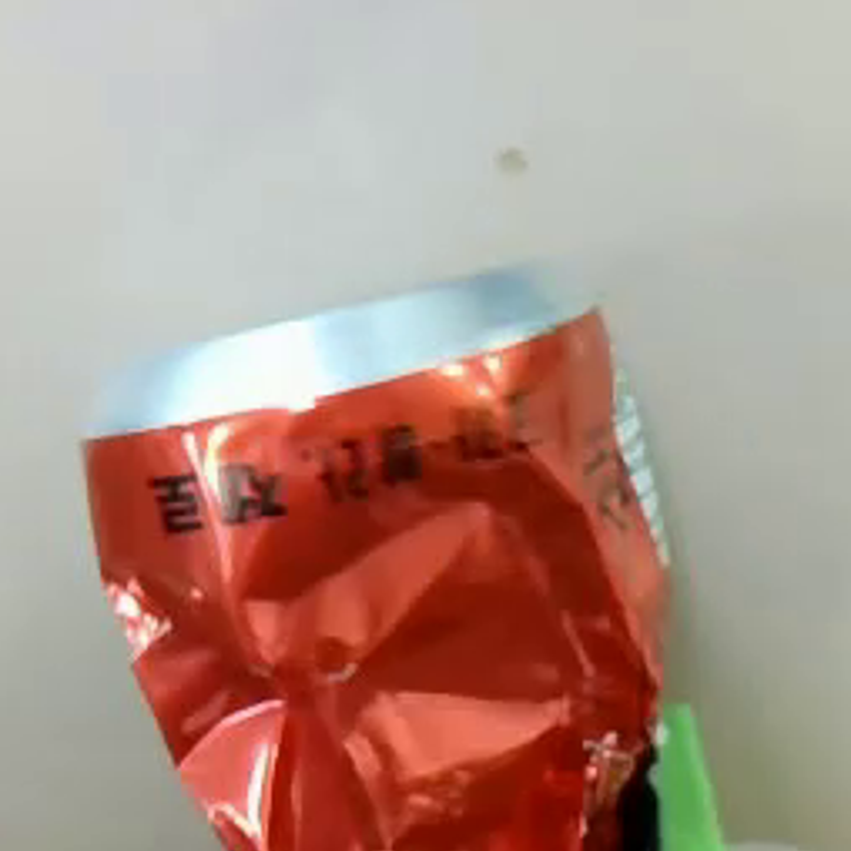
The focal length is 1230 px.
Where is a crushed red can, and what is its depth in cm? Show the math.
Pixel: (376, 517)
Opposite edges: (207, 811), (654, 704)
Size in pixels = √((654 - 207)² + (811 - 704)²) = 460 px
Physical size ≈ 4.2 cm
Depth = focal length × physical size / size in pixels = 1230 × 4.2 / 460 = 11.2 cm
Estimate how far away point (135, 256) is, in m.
0.155
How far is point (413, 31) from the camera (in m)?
0.155
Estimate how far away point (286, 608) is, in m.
0.103
